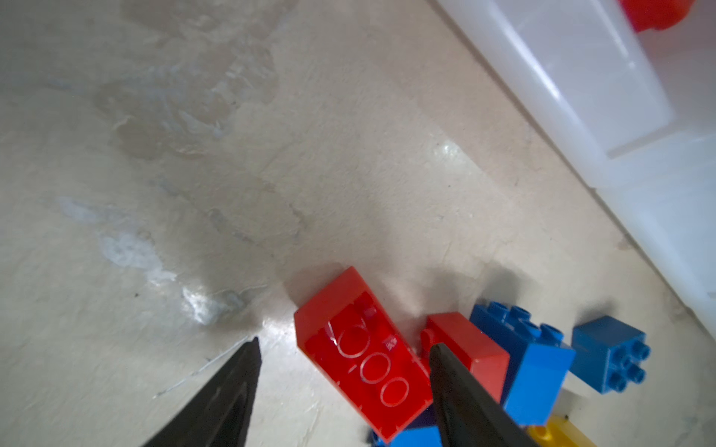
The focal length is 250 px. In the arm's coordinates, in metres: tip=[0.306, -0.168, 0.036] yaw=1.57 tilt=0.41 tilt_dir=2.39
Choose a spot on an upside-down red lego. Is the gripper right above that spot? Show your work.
Upside-down red lego: pixel (360, 363)
Going straight down, the gripper lands at: (344, 360)
Error right in the picture ≈ 0.007 m
Error up in the picture ≈ -0.003 m
Picture right, in the arm's axes = (cos(yaw), sin(yaw)) = (cos(1.57), sin(1.57)) = (0.001, 1.000)
Picture up, in the arm's axes = (-sin(yaw), cos(yaw)) = (-1.000, 0.001)
Move = error right × picture right + error up × picture up = 0.007 × (0.001, 1.000) + (-0.003) × (-1.000, 0.001) = (0.003, 0.007) m
Goal = tip + move = (0.306, -0.168) + (0.003, 0.007) = (0.309, -0.161) m
Distance to move = √(0.003² + 0.007²) = 0.008 m
Lined up (within 0.02 m)? 0.008 < 0.02, so yes
